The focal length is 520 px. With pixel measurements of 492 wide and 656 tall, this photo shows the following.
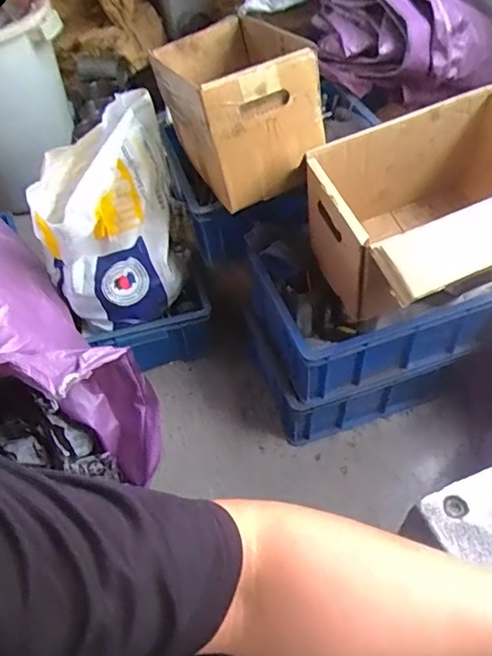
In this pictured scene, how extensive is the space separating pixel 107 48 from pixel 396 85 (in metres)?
1.067

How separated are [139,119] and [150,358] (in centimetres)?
47.2

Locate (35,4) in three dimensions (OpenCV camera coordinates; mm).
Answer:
(-452, -695, 1127)

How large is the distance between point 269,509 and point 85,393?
56.3cm

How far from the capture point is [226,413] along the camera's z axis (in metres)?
1.083

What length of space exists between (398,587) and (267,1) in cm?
127.1

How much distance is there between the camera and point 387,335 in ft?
2.700

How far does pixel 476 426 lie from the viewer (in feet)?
3.292

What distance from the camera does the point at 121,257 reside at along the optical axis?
95.2 cm

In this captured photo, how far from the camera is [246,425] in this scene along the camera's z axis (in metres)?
1.040

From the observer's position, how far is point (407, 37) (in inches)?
36.07

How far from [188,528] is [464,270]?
1.583 ft

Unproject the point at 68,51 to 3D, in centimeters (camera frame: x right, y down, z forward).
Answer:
(-58.4, -91.1, 173.0)

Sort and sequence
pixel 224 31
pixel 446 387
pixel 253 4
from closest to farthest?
1. pixel 224 31
2. pixel 446 387
3. pixel 253 4

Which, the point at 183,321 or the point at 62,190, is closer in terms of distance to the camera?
the point at 62,190

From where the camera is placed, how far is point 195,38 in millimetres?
925

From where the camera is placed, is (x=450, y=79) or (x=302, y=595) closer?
(x=302, y=595)

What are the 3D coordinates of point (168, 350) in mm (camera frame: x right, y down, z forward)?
(-163, 47, 1103)

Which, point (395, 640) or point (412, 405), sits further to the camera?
point (412, 405)

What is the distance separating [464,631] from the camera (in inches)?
13.32

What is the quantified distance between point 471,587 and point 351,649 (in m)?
0.090

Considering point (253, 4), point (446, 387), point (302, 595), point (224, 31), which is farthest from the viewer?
point (253, 4)

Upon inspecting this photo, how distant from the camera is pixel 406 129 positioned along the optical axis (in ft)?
2.579
